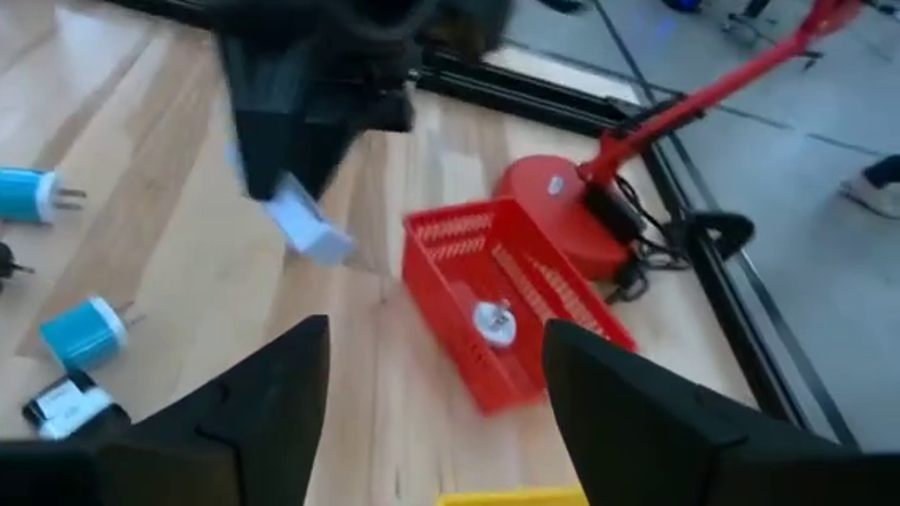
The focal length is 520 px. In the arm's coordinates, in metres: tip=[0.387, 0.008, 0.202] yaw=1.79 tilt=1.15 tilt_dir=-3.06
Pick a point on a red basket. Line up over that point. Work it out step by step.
Red basket: at (479, 254)
Where the gripper would land: below the image
Offset right in the image ≈ 0.128 m
Offset up in the image ≈ 0.244 m
Image right, in the arm's axes = (cos(yaw), sin(yaw)) = (cos(1.79), sin(1.79)) = (-0.217, 0.976)
Image up, in the arm's axes = (-sin(yaw), cos(yaw)) = (-0.976, -0.217)
Move = offset right × image right + offset up × image up = 0.128 × (-0.217, 0.976) + 0.244 × (-0.976, -0.217) = (-0.266, 0.072) m
Goal = tip + move = (0.387, 0.008) + (-0.266, 0.072) = (0.121, 0.080) m
Length of the move = √((-0.266)² + 0.072²) = 0.276 m
Lined up before the move (within 0.02 m)? 0.276 ≥ 0.02, so no
